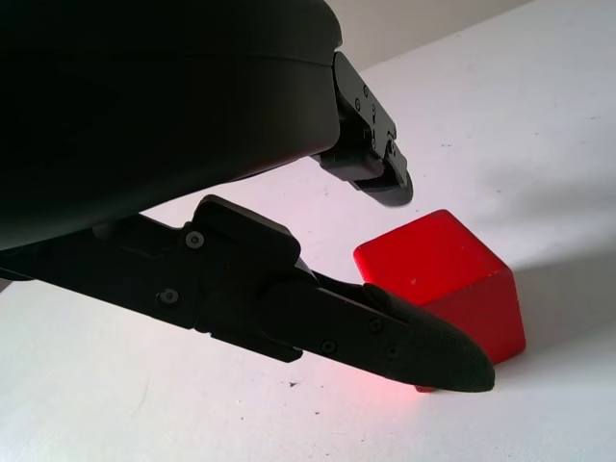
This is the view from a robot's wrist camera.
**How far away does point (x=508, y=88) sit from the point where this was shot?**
About 35.8 cm

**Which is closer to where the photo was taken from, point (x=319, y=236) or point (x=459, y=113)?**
Point (x=319, y=236)

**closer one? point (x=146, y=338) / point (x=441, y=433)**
Point (x=441, y=433)

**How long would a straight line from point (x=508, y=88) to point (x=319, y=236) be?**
About 23.7 cm

